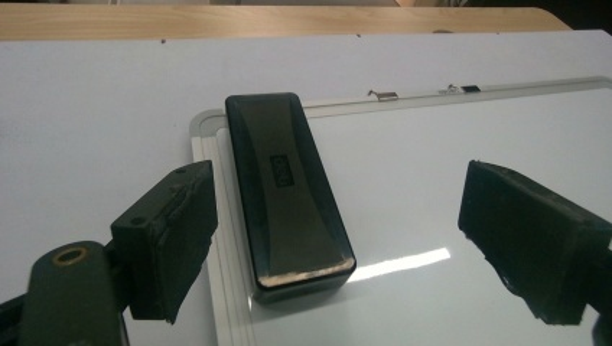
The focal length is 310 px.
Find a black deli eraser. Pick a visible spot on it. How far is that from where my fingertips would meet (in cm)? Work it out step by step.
Where the fingertips would meet: pixel (334, 178), depth ≈ 11.2 cm
Black deli eraser: pixel (302, 258), depth ≈ 14.7 cm
Ahead = object depth − fingertip depth = 14.7 − 11.2 = 3.5 cm
Right of the fingertips ≈ -1.2 cm
Down from the fingertips ≈ 3.8 cm
Distance = √(ahead² + right² + down²) = √(3.5² + (-1.2)² + 3.8²) = 5.3 cm
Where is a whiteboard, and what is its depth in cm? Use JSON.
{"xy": [423, 296], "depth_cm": 17.7}
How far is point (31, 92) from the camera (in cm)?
22.7
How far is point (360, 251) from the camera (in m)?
0.187
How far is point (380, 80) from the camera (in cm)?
30.2
